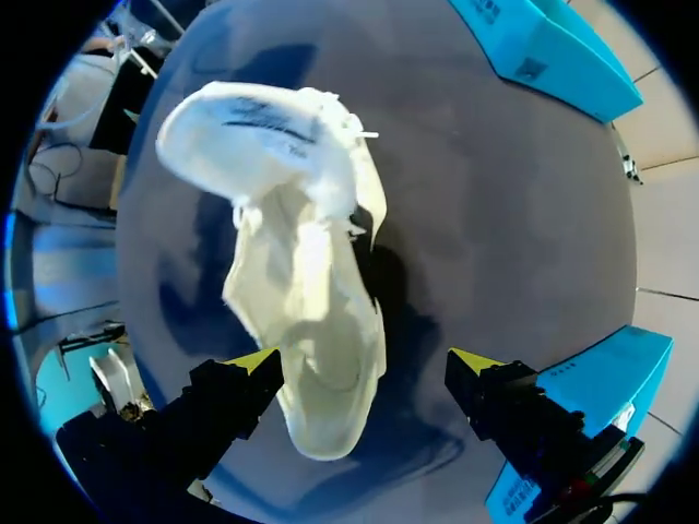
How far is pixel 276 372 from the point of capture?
98mm

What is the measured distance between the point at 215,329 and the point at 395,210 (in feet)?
0.784

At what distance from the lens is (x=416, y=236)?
0.693ft

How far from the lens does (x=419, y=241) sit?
0.211 metres

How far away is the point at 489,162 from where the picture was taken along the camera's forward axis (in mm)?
205

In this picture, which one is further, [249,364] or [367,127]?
[367,127]

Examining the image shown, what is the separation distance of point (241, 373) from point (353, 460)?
26.9 cm

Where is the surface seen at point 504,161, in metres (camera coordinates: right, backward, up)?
(0.157, -0.204, 0.121)

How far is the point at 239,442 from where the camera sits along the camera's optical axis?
0.760 ft

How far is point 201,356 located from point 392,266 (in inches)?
10.26

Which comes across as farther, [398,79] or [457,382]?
[398,79]

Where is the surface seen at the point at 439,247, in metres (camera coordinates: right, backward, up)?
(0.072, -0.211, 0.020)

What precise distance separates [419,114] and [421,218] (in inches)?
4.75

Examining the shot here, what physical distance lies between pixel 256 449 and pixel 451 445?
0.277m

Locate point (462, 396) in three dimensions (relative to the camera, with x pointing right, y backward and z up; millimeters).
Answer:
(43, -84, -57)

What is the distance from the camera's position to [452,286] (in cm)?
21.3

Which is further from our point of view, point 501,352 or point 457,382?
point 501,352

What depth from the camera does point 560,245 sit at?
207 millimetres

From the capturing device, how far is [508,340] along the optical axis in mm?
214

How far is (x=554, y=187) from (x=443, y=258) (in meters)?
0.187

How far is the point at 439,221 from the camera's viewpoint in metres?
0.210
